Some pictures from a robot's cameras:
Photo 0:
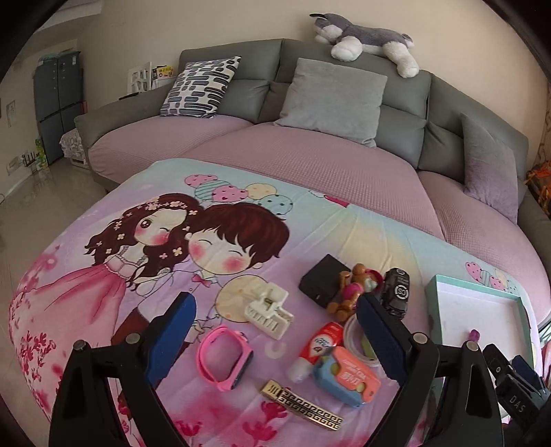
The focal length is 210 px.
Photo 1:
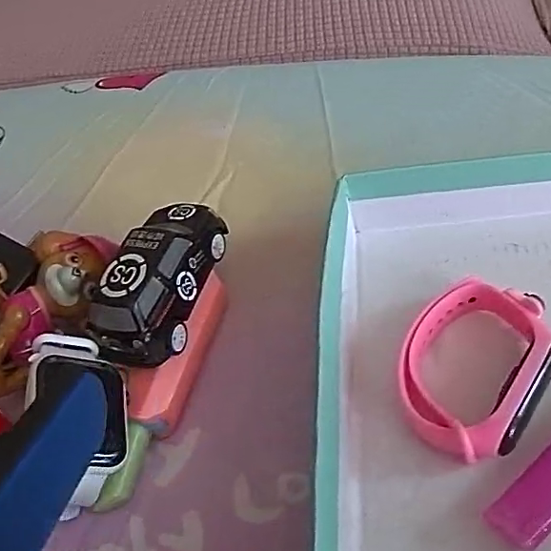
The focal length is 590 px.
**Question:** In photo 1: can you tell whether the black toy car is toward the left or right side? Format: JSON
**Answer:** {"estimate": "left"}

